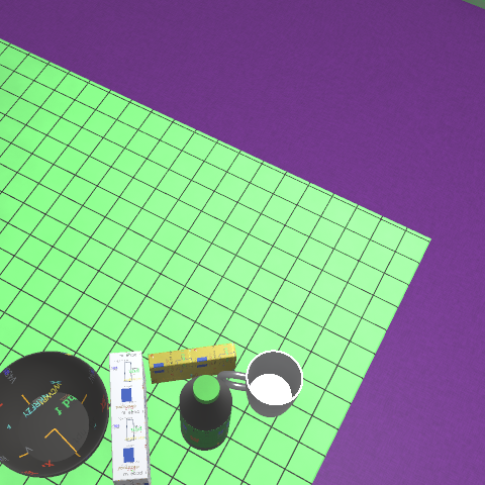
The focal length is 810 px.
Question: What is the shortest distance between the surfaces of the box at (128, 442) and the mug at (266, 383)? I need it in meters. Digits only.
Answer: 0.092

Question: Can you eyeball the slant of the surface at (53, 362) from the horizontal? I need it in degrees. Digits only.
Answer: 73

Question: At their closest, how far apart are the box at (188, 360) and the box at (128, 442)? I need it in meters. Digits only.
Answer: 0.007

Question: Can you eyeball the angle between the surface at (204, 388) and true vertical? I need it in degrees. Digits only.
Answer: 90

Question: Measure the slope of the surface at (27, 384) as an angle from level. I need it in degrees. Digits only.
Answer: 58

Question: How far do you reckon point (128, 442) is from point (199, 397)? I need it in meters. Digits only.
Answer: 0.108

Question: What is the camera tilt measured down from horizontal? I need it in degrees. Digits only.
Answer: 62

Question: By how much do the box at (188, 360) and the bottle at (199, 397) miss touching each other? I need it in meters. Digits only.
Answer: 0.035

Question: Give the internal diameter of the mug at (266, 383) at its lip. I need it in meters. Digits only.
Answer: 0.067

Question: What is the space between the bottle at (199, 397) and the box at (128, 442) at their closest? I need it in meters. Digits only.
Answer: 0.042

